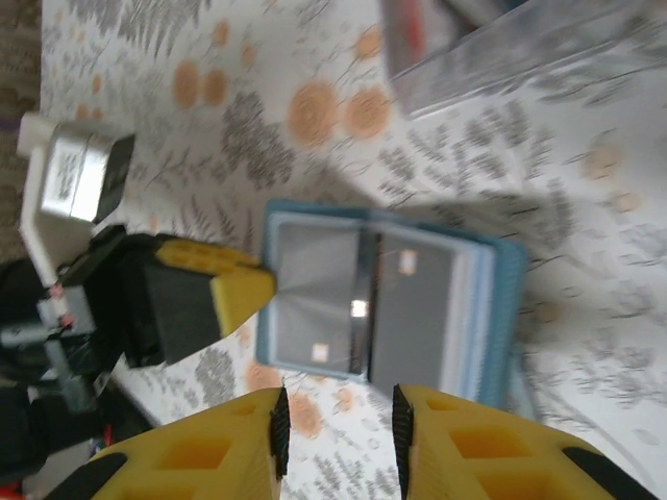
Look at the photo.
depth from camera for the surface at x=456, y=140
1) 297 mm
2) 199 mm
2)
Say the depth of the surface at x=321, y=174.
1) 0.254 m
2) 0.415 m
1)
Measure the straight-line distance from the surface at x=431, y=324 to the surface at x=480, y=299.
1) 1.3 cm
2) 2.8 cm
2)
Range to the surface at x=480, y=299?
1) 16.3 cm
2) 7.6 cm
1)
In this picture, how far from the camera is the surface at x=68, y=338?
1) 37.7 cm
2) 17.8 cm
2)
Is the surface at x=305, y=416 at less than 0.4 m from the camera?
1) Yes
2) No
1)
